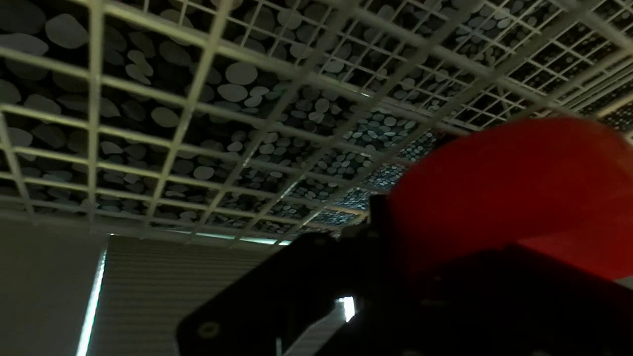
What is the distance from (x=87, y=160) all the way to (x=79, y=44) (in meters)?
0.06

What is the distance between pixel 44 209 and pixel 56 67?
115 millimetres

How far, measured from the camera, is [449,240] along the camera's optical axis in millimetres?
116

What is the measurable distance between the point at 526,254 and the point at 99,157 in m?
0.16

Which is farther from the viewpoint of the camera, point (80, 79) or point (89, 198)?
point (89, 198)

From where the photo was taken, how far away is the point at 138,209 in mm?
188

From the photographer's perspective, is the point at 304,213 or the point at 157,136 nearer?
the point at 157,136

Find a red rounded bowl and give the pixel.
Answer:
(519, 188)

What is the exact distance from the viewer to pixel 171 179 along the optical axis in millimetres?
159

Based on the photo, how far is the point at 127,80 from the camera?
4.29 inches

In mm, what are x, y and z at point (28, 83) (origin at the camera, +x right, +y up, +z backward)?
(-88, 29, -110)

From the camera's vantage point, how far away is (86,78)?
0.11 m

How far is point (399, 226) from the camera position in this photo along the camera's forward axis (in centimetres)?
12.9

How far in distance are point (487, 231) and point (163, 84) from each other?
0.361 feet

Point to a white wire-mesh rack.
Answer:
(95, 74)

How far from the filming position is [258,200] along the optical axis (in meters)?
0.19

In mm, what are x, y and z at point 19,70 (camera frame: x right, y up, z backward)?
(-87, 32, -105)

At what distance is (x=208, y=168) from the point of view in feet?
0.52
